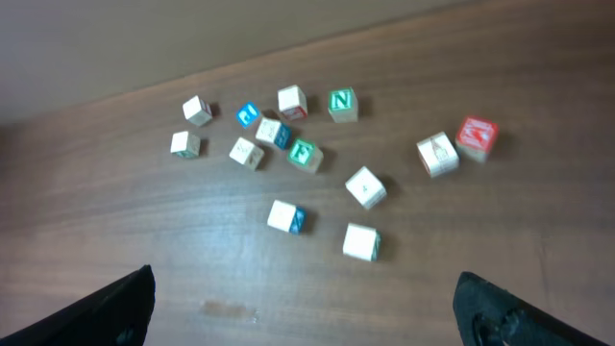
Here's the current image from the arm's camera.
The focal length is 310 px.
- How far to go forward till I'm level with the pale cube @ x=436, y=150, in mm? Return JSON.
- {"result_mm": 229}
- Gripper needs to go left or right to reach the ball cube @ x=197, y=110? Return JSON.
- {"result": "left"}
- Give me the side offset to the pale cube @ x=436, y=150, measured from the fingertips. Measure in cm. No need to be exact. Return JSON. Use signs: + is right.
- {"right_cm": 13}
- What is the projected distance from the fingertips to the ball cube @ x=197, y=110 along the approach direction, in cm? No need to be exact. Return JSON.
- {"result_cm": 40}
